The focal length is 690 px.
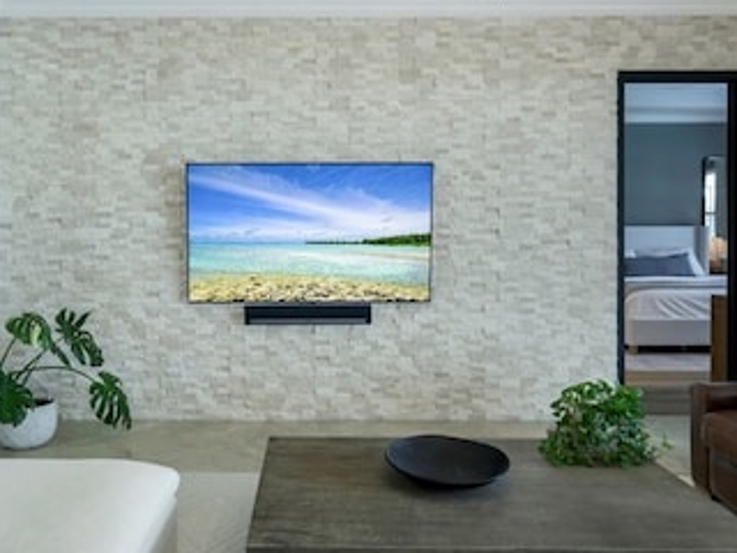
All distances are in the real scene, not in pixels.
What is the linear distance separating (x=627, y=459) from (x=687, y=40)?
3056 millimetres

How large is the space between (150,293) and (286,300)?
86 cm

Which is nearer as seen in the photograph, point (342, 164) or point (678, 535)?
point (678, 535)

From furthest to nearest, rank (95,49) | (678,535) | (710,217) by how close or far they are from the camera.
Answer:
(710,217)
(95,49)
(678,535)

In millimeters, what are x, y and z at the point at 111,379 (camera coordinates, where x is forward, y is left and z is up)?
(3911, 1503, -591)

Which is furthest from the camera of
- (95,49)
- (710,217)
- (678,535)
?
(710,217)

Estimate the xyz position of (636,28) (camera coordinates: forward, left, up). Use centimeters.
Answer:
(442, -166, 157)

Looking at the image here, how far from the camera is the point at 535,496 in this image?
2.25 metres

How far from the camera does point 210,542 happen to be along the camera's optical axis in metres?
2.72

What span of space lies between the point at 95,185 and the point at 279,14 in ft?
5.16

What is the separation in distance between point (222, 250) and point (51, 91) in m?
1.47

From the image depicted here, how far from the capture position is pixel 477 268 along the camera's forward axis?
4.43 metres

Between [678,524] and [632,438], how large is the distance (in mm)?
569

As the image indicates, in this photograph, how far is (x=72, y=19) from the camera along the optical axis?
409 centimetres

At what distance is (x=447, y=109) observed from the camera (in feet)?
14.2

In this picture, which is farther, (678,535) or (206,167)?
(206,167)

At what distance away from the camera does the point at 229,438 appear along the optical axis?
13.2 feet

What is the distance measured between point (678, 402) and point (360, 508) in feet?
12.5

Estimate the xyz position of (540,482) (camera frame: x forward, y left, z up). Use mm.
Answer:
(2377, -554, -675)

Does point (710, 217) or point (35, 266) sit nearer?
point (35, 266)

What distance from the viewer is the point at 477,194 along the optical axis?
4393mm

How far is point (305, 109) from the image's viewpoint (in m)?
4.24

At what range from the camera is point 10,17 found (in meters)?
4.05
